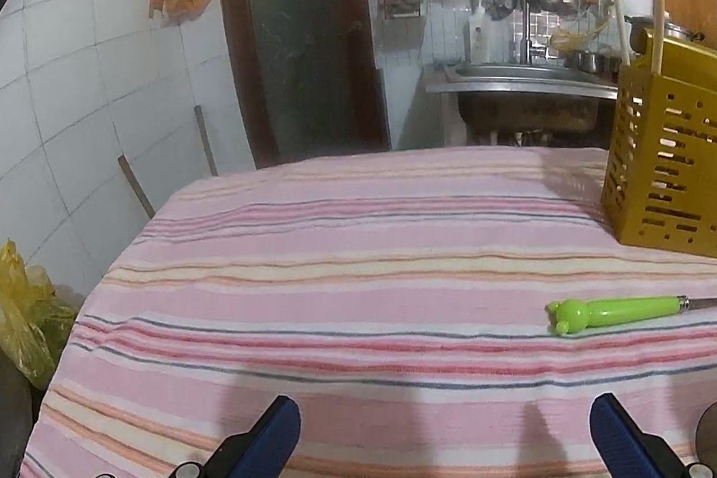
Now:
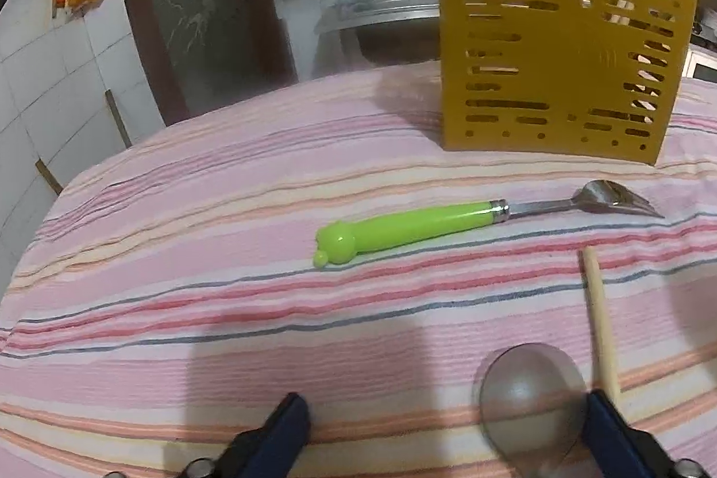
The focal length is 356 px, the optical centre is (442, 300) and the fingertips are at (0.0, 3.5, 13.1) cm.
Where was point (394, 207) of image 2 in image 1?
[604, 291]
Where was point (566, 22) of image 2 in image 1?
out of view
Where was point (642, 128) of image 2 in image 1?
out of view
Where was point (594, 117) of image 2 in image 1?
out of view
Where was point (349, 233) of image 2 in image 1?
[585, 310]
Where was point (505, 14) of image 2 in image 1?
[687, 142]
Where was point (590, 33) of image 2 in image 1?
out of view
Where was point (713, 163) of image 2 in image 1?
out of view
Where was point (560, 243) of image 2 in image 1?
out of view
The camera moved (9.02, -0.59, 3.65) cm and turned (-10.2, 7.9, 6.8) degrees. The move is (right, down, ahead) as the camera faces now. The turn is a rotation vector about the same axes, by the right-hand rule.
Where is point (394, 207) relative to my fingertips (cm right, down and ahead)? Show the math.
In image 1: (604, 291)
Lens distortion: too large to triangulate
Depth by eye ≈ 17.1 cm
Right of the camera ≈ -2.4 cm
Down from the camera ≈ -4.6 cm
From the fingertips = (right, down, depth) - fingertips = (-2.4, -4.6, 17.1) - (0.0, 3.5, 13.1) = (-2.4, -8.1, 4.0) cm
Between the fingers? no
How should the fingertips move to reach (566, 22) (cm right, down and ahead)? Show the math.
In image 1: out of view, so can't triangulate
Depth by eye ≈ 13.8 cm
Right of the camera ≈ 6.6 cm
Down from the camera ≈ -14.9 cm
From the fingertips = (right, down, depth) - fingertips = (6.6, -14.9, 13.8) - (0.0, 3.5, 13.1) = (6.6, -18.4, 0.7) cm
Between the fingers? no
